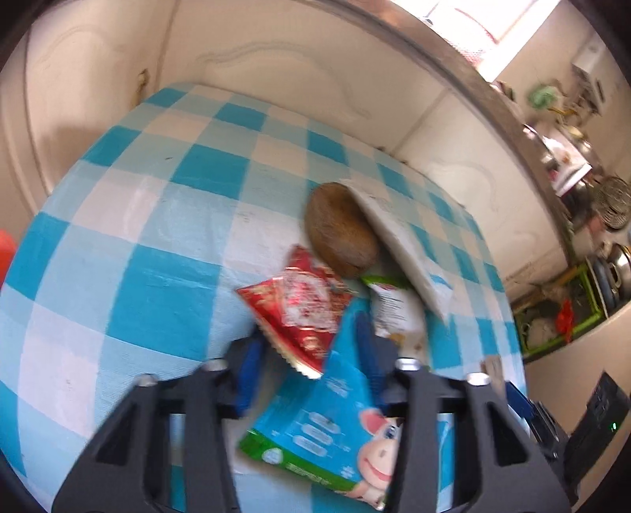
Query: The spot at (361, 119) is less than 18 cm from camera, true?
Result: no
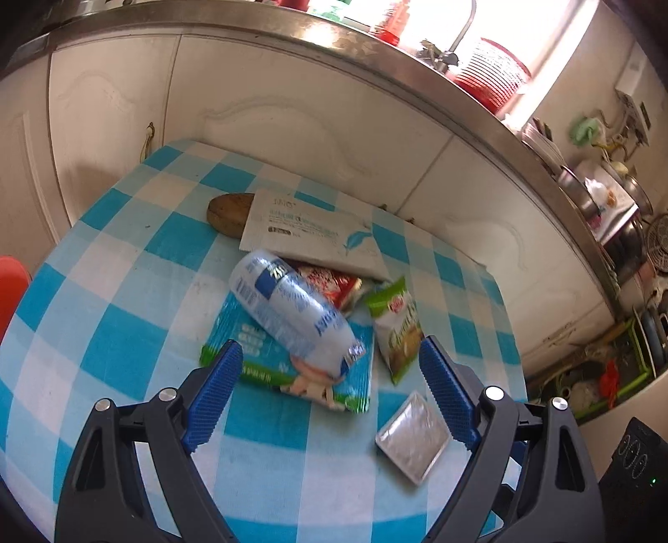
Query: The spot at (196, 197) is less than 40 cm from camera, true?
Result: yes
